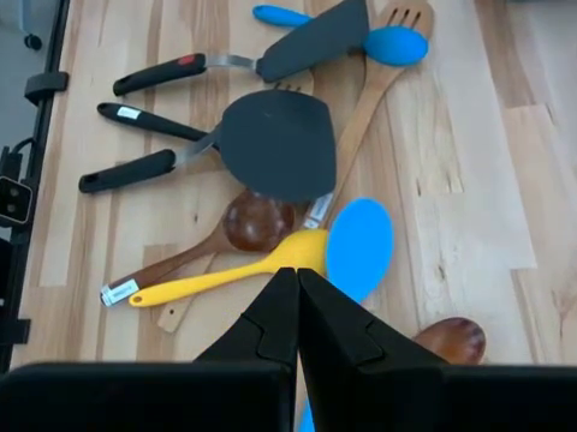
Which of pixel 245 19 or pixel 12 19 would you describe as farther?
pixel 12 19

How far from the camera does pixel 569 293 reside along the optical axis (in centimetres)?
32.2

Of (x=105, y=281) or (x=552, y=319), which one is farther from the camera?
(x=105, y=281)

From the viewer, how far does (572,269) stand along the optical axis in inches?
12.88

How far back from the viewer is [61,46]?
19.54 inches

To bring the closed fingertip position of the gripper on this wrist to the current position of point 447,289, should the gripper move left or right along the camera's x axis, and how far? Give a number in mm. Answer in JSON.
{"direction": "right", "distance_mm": 130}

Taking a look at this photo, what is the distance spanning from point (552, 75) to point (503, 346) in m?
0.253

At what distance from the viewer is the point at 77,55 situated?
48.6 centimetres

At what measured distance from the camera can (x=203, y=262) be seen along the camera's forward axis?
37.1 centimetres

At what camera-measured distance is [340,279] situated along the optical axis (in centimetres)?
32.8

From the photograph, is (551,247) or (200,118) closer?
(551,247)

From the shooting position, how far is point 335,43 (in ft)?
1.225

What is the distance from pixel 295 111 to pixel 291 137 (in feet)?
0.112

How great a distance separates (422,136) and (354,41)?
0.109m

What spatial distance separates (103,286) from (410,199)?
310 millimetres

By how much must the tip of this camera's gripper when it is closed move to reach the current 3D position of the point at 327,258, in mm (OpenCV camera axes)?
(29, 17, 221)

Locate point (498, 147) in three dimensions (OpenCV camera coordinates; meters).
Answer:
(0.189, -0.062, 0.366)

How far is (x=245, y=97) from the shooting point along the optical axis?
382mm

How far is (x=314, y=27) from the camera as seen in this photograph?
40.3cm

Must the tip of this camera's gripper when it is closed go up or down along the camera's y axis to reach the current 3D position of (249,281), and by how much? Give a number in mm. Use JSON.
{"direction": "down", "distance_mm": 42}

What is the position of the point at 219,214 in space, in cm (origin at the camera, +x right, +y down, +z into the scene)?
(-7.0, -0.2, 38.7)

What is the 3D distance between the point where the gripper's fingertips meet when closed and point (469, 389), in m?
0.075

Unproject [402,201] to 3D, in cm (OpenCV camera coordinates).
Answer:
(10.3, -1.4, 36.5)

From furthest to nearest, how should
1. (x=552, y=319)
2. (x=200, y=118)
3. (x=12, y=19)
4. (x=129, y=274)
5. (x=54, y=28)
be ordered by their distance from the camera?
(x=12, y=19)
(x=54, y=28)
(x=200, y=118)
(x=129, y=274)
(x=552, y=319)

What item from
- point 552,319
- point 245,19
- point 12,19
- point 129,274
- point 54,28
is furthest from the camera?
point 12,19

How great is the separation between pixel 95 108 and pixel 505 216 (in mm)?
451

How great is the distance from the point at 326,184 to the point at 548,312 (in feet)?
0.666
